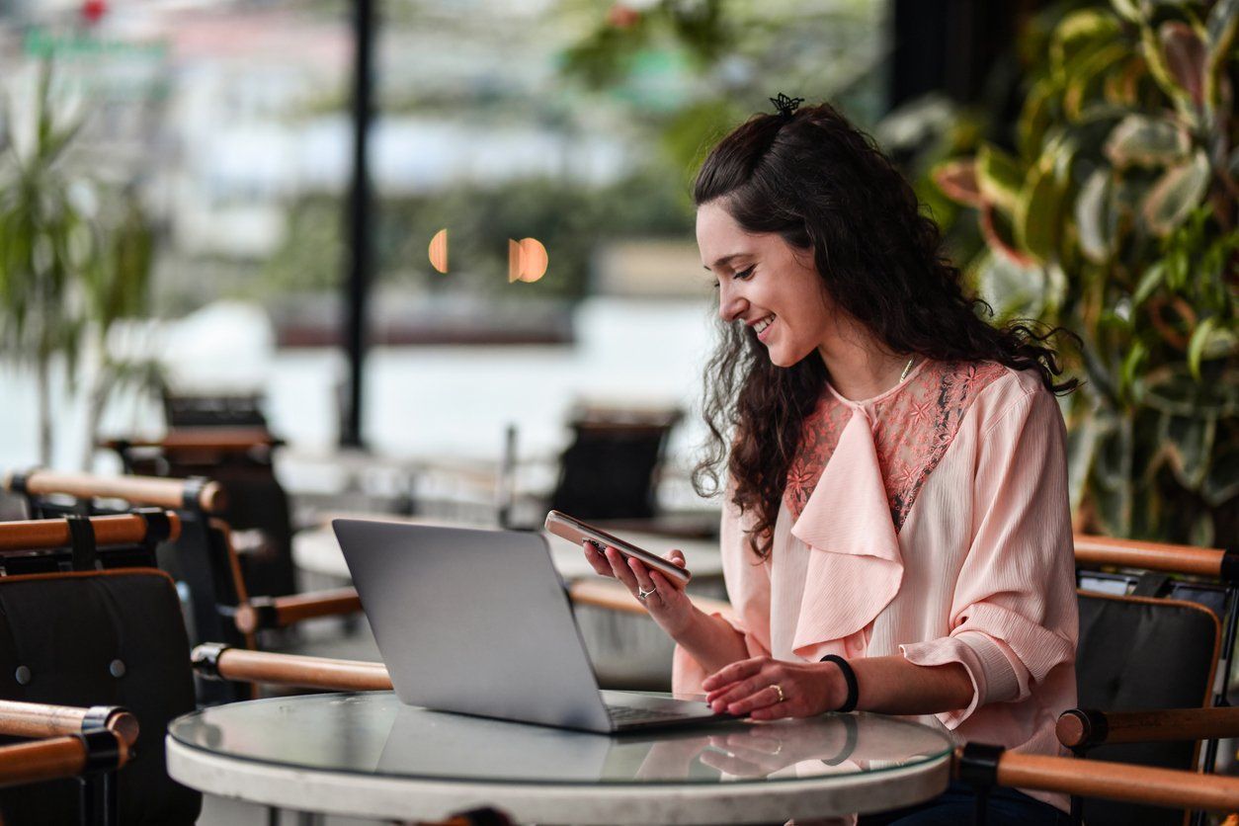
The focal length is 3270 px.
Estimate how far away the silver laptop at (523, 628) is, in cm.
288.5
